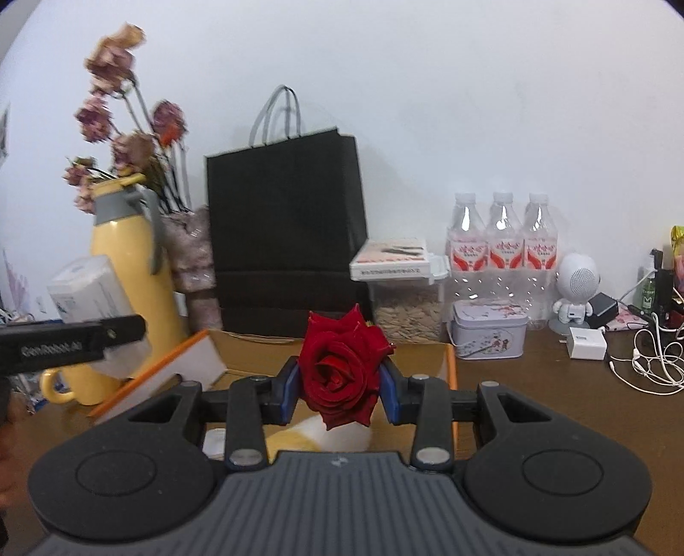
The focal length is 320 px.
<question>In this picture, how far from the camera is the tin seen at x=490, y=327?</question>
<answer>The camera is 39.2cm from the tin seen at x=490, y=327.</answer>
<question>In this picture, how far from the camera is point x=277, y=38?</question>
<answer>The camera is 45.9cm from point x=277, y=38.</answer>
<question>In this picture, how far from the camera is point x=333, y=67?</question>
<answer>The camera is 45.8cm from point x=333, y=67.</answer>
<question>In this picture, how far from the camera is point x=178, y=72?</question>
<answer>The camera is 52.5cm from point x=178, y=72.</answer>
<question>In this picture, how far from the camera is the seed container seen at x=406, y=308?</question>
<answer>The camera is 43.3cm from the seed container seen at x=406, y=308.</answer>
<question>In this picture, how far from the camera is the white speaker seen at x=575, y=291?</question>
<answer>The camera is 40.5cm from the white speaker seen at x=575, y=291.</answer>
